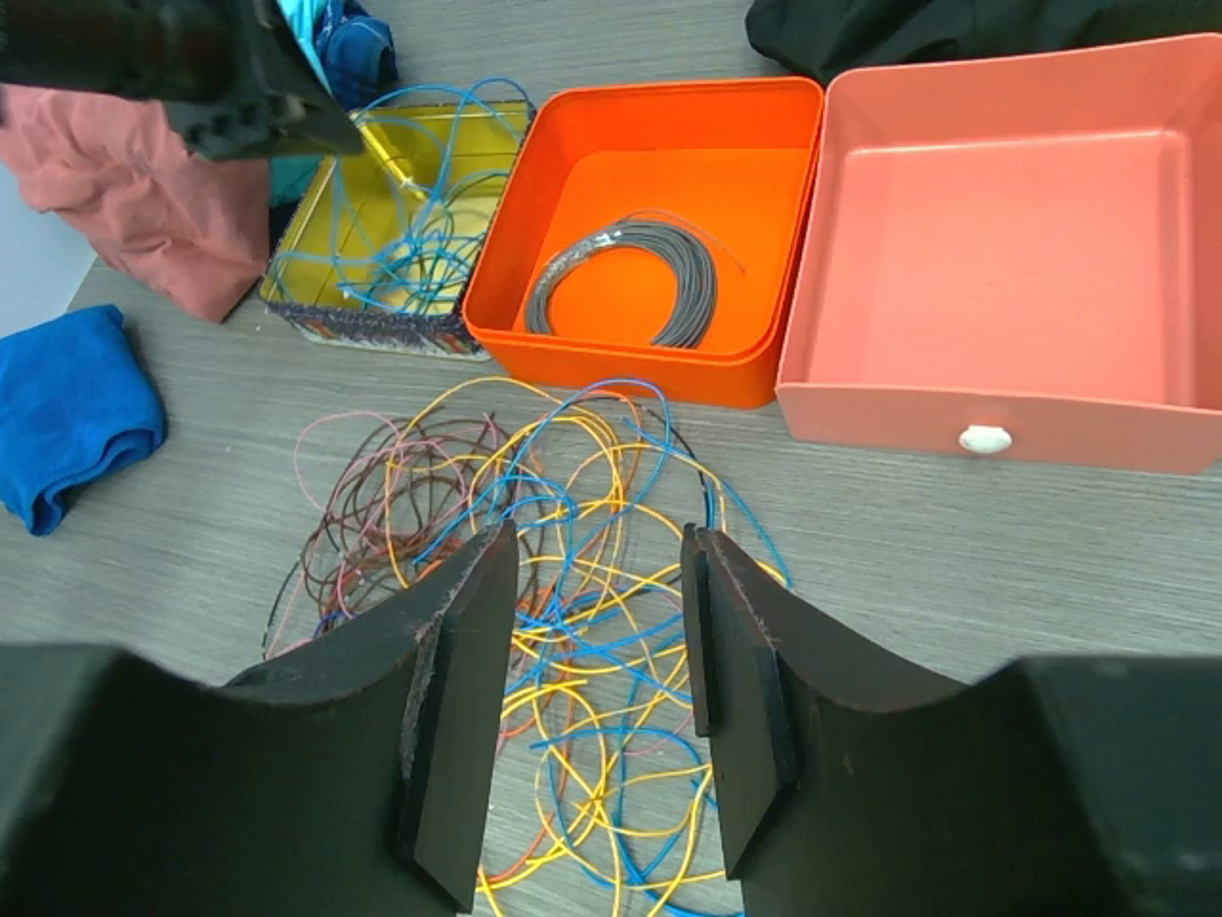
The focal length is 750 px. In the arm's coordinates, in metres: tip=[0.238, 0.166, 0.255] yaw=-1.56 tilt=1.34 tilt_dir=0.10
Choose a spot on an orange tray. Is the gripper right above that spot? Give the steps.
Orange tray: at (707, 153)
Where the gripper would land: (780, 703)
Error right in the picture: about -0.015 m
Error up in the picture: about 0.347 m
Picture right, in the arm's axes = (cos(yaw), sin(yaw)) = (cos(-1.56), sin(-1.56)) = (0.011, -1.000)
Picture up, in the arm's axes = (-sin(yaw), cos(yaw)) = (1.000, 0.011)
Move = error right * picture right + error up * picture up = -0.015 * (0.011, -1.000) + 0.347 * (1.000, 0.011) = (0.347, 0.019) m
Target = tip + move = (0.238, 0.166) + (0.347, 0.019) = (0.585, 0.185) m
Distance to move = sqrt(0.347^2 + 0.019^2) = 0.348 m
Lined up (within 0.02 m)? 0.348 >= 0.02, so no
